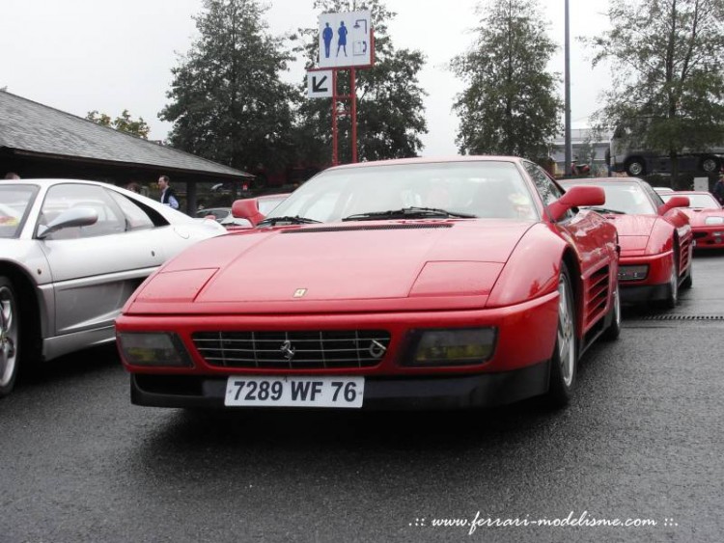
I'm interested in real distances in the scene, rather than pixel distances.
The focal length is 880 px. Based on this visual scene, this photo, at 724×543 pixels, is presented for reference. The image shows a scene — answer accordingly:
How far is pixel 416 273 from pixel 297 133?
2110 inches

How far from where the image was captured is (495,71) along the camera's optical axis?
4619 cm

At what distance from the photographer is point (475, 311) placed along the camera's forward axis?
303 cm

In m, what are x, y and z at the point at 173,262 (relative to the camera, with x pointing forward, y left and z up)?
(3.83, 0.82, 0.04)

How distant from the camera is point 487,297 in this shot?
308cm

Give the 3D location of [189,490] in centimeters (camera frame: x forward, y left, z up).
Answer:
(292, 57, -73)

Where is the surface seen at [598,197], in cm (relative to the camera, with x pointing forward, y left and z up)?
(457, -123, 39)

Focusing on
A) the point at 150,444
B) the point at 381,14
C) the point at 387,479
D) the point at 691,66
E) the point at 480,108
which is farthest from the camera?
the point at 381,14

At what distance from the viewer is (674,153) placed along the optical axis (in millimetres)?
37844

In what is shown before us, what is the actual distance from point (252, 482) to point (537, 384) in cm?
110

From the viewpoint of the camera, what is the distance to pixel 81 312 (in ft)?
16.8

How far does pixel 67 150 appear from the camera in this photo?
17062 millimetres

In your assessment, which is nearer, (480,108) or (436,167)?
(436,167)

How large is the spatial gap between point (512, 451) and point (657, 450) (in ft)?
1.72

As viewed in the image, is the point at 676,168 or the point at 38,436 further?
the point at 676,168

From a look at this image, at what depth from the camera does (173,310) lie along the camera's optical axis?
131 inches

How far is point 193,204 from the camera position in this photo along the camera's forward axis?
29000 mm

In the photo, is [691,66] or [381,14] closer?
[691,66]

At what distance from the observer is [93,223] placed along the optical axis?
503cm

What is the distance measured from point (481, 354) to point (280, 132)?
53857 millimetres

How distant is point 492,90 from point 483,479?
43302 millimetres

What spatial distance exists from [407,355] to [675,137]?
118ft

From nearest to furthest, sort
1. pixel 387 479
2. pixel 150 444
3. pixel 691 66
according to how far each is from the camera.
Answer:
pixel 387 479, pixel 150 444, pixel 691 66
